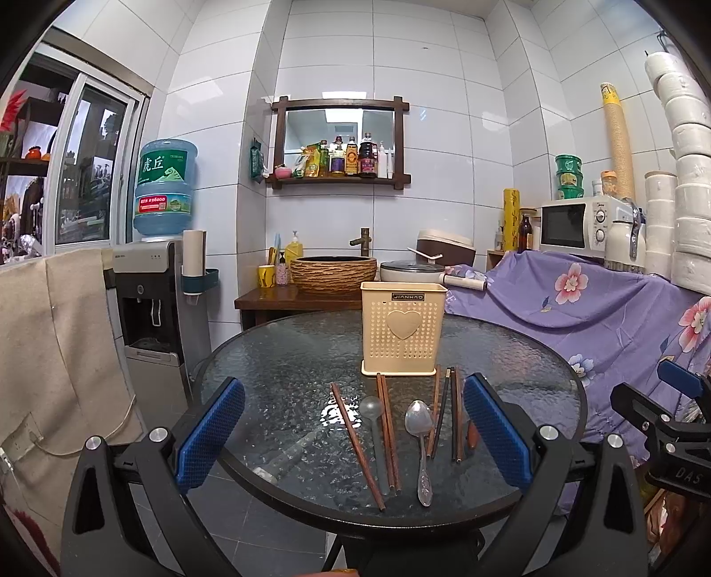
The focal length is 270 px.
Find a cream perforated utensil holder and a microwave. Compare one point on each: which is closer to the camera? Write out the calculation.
Cream perforated utensil holder: pixel (401, 313), depth: about 43.6 cm
Microwave: pixel (573, 225), depth: about 83.7 cm
Depths: 43.6 < 83.7
Answer: cream perforated utensil holder
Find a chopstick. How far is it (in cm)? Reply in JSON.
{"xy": [334, 387], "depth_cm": 42.3}
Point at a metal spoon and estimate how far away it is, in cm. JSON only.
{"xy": [418, 417], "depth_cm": 31.6}
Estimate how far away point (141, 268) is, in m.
0.761
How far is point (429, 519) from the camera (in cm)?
17.5
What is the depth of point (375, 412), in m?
0.347
